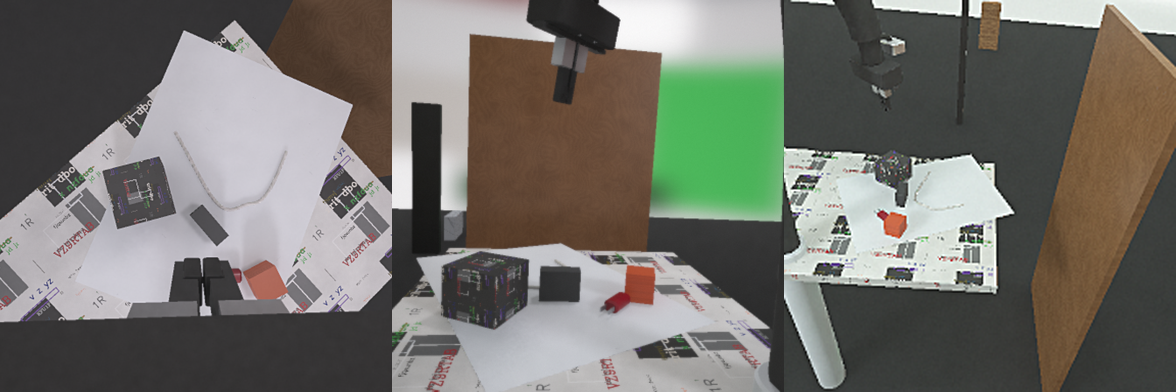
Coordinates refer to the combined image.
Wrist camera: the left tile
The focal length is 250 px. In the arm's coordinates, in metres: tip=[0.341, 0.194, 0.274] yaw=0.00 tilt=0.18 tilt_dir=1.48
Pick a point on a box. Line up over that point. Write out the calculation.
Box: pixel (209, 225)
Going straight down, the gripper lands at: (190, 229)
Offset right in the picture: about 0.027 m
Offset up in the picture: about 0.010 m
Picture right, in the arm's axes = (cos(yaw), sin(yaw)) = (cos(0.00), sin(0.00)) = (1.000, 0.000)
Picture up, in the arm's axes = (-sin(yaw), cos(yaw)) = (0.000, 1.000)
Move = offset right * picture right + offset up * picture up = 0.027 * (1.000, 0.000) + 0.010 * (0.000, 1.000) = (0.027, 0.010) m
Target = tip + move = (0.341, 0.194) + (0.027, 0.010) = (0.368, 0.204) m
Distance to move = sqrt(0.027^2 + 0.010^2) = 0.029 m
Lined up to begin with (within 0.02 m)? 0.029 >= 0.02, so no
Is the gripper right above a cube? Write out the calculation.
Cube: pixel (265, 281)
Going straight down, the gripper lands at: (190, 229)
Offset right in the picture: about 0.109 m
Offset up in the picture: about -0.074 m
Picture right, in the arm's axes = (cos(yaw), sin(yaw)) = (cos(0.00), sin(0.00)) = (1.000, 0.000)
Picture up, in the arm's axes = (-sin(yaw), cos(yaw)) = (0.000, 1.000)
Move = offset right * picture right + offset up * picture up = 0.109 * (1.000, 0.000) + (-0.074) * (0.000, 1.000) = (0.109, -0.074) m
Target = tip + move = (0.341, 0.194) + (0.109, -0.074) = (0.450, 0.120) m
Distance to move = sqrt(0.109^2 + (-0.074)^2) = 0.132 m
Lined up (within 0.02 m)? 0.132 >= 0.02, so no
